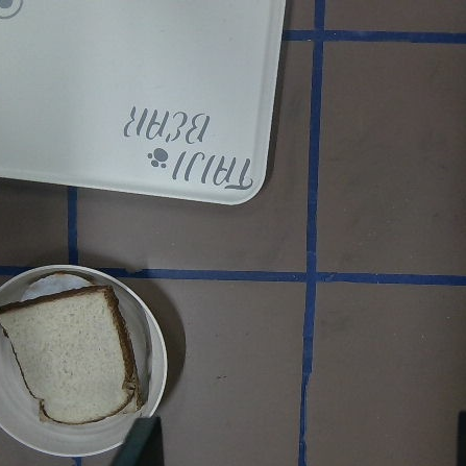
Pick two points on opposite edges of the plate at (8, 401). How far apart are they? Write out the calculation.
Physical size ≈ 19.8 cm
Edge pixels: (68, 266), (68, 456)
Apparent size = 456 − 266 = 190 px
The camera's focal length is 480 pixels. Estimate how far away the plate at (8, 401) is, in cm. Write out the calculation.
Distance = focal length × physical size / apparent size = 480 × 19.8 / 190 = 50.0 cm
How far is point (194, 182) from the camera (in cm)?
48.9
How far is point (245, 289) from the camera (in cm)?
50.2
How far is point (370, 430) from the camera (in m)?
0.516
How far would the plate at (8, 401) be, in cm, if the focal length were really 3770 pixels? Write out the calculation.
Distance = focal length × physical size / apparent size = 3770 × 19.8 / 190 = 392.9 cm
